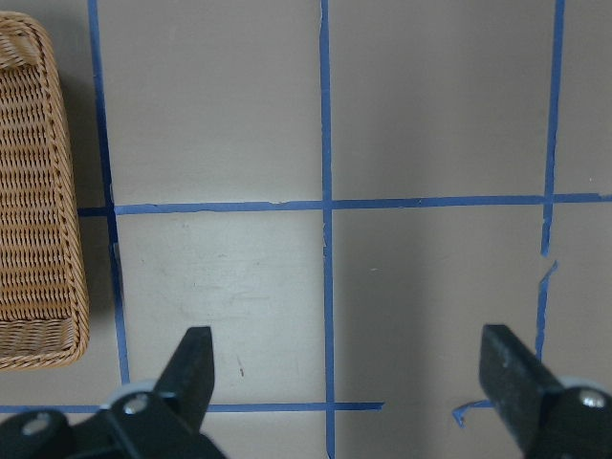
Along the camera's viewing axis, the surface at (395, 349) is 20.0 inches out.
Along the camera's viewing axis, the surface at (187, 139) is 18.7 inches out.
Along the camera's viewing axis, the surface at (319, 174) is 18.9 inches out.
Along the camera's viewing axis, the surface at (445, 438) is 20.6 inches out.
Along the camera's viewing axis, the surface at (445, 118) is 18.5 inches out.
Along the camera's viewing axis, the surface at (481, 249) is 19.3 inches out.
